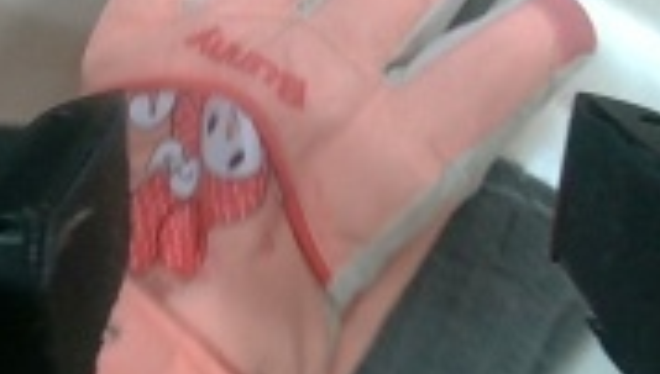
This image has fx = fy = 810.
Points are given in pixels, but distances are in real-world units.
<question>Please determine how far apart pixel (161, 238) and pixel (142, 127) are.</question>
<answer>2.8 centimetres</answer>
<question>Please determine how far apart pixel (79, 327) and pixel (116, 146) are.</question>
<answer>2.3 centimetres</answer>
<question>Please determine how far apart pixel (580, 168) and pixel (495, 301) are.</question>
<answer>16.1 centimetres</answer>
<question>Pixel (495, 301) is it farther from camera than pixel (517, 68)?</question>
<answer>yes</answer>
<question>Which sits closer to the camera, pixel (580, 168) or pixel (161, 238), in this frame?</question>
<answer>pixel (580, 168)</answer>
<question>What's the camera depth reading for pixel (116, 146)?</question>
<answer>9.4 centimetres</answer>
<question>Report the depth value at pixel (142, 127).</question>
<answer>18.8 centimetres</answer>
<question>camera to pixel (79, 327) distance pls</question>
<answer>8.0 centimetres</answer>
